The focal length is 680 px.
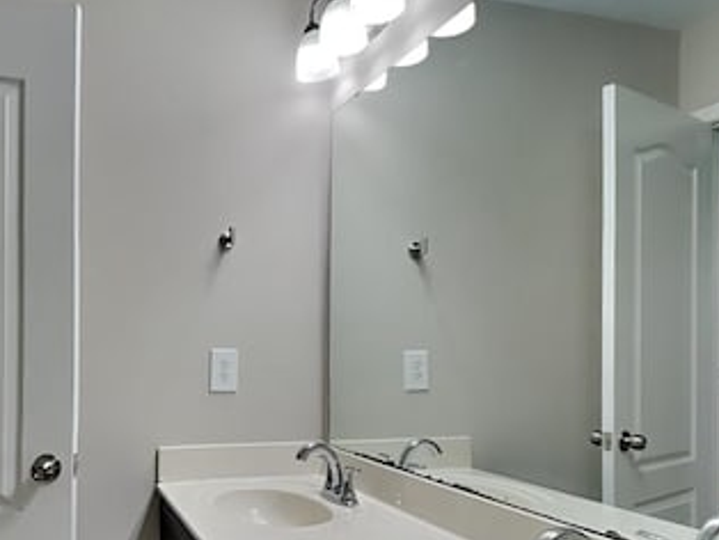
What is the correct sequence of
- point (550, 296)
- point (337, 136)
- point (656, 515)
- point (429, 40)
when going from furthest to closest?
point (337, 136) → point (429, 40) → point (550, 296) → point (656, 515)

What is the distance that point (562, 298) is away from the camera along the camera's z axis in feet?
4.79

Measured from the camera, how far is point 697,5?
1.26 meters

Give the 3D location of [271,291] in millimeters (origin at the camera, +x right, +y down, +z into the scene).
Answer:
(-290, 74, 2163)

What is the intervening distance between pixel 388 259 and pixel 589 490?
0.90 metres

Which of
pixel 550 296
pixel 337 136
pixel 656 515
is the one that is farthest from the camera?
pixel 337 136

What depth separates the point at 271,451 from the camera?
6.85 ft

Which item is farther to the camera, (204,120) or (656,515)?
(204,120)

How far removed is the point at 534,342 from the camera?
1.52 meters

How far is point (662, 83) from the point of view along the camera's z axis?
129 centimetres

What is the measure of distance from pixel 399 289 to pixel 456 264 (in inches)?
9.3

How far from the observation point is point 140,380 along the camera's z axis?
1.94m

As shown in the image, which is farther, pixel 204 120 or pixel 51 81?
pixel 204 120

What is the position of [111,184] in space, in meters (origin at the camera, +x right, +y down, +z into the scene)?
(-0.74, -0.25, 1.97)

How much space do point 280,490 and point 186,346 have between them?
52 centimetres

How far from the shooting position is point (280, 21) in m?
2.29

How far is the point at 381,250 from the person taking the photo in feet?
6.73

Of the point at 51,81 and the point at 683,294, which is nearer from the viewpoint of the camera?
the point at 683,294

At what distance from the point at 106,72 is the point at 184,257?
1.93 feet

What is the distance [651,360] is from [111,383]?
1.39m

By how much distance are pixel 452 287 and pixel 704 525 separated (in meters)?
0.82

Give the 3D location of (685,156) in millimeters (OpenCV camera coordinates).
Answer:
(508, -171, 1251)

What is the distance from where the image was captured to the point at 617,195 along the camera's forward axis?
54.1 inches
